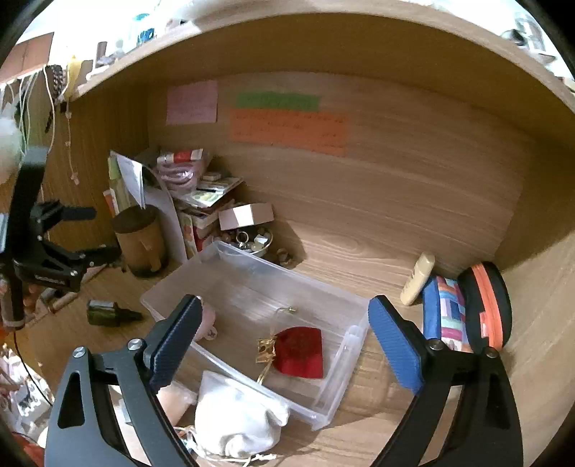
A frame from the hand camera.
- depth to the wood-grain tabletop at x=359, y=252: 38.5 cm
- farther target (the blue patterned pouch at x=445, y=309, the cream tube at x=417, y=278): The cream tube
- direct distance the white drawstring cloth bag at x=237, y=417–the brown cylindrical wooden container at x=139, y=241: 30.0 cm
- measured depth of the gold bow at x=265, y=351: 24.8 cm
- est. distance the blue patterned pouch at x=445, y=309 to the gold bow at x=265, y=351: 26.0 cm
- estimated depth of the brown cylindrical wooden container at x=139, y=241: 31.3 cm
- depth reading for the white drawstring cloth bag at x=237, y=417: 14.9 cm
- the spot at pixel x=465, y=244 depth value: 28.6 cm
